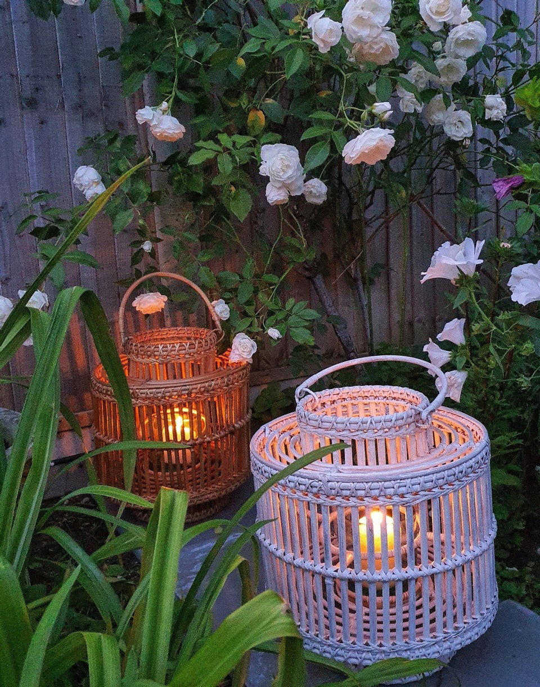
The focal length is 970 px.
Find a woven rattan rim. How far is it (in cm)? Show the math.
Location: (380, 473)
Edge pixels: (252, 465), (487, 457)
Apparent size = sqrt((487 - 252)^2 + (465 - 457)^2) = 235 px
Physical size: about 30.5 cm
Distance = focal length * physical size / apparent size = 970 * 30.5 / 235 = 125.9 cm
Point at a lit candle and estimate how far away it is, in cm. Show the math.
Location: (377, 539)
Edge pixels: (374, 510), (380, 569)
Apparent size = sqrt((380 - 374)^2 + (569 - 510)^2) = 59 px
Physical size: about 7.9 cm
Distance = focal length * physical size / apparent size = 970 * 7.9 / 59 = 129.9 cm
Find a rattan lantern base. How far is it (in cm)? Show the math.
Location: (198, 420)
Edge pixels: (95, 433), (248, 437)
Apparent size = sqrt((248 - 95)^2 + (437 - 433)^2) = 153 px
Physical size: about 27.6 cm
Distance = focal length * physical size / apparent size = 970 * 27.6 / 153 = 175.0 cm
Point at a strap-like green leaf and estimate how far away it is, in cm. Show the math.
Location: (39, 454)
Edge pixels: (18, 573), (49, 318)
Apparent size = sqrt((49 - 18)^2 + (573 - 318)^2) = 257 px
Physical size: about 29.6 cm
Distance = focal length * physical size / apparent size = 970 * 29.6 / 257 = 111.7 cm
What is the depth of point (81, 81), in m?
1.888
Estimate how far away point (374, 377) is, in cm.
198.5
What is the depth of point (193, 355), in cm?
176.5
